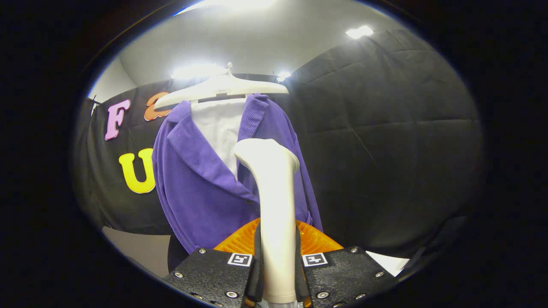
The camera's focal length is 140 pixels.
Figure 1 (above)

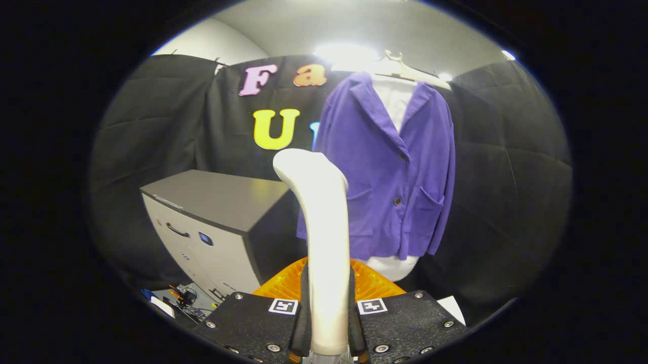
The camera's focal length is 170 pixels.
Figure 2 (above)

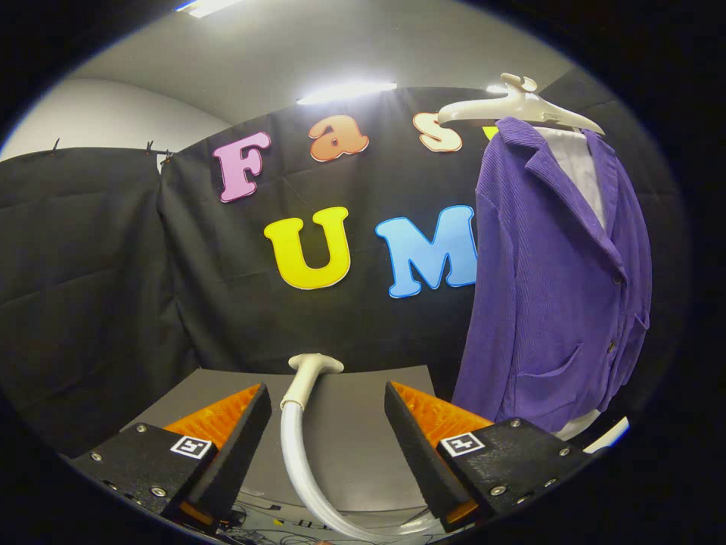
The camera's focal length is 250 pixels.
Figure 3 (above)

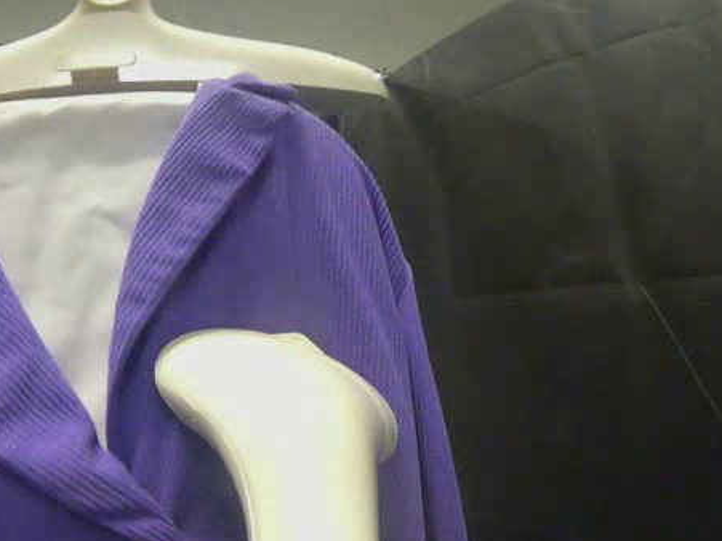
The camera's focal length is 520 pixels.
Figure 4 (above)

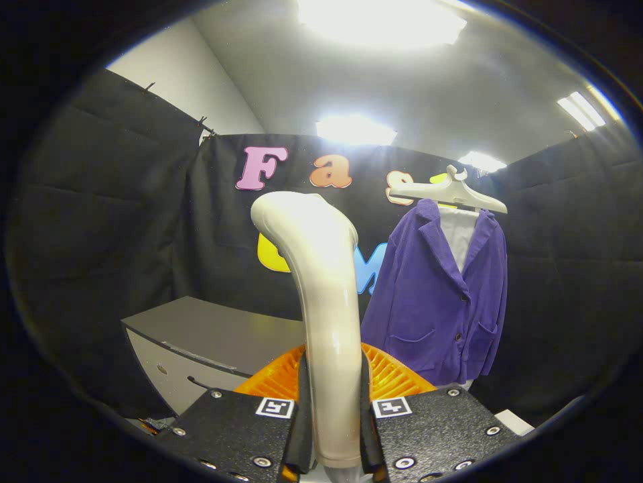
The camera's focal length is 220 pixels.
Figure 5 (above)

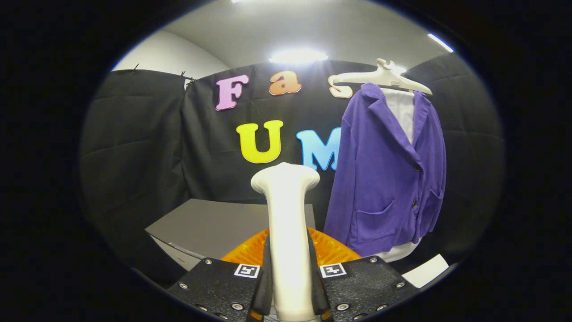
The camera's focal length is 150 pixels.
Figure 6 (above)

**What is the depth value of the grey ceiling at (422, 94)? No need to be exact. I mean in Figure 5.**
It's roughly 1627 mm from the lens.

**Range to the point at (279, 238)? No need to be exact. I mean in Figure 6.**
It's 103 mm away.

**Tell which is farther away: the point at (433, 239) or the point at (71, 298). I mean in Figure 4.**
That would be the point at (433, 239).

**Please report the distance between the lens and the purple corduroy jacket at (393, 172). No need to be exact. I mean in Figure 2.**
The purple corduroy jacket at (393, 172) sits about 401 mm away.

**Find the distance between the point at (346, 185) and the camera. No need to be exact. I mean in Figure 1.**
The depth is 671 mm.

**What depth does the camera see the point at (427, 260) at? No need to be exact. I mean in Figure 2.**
I'd say 814 mm.

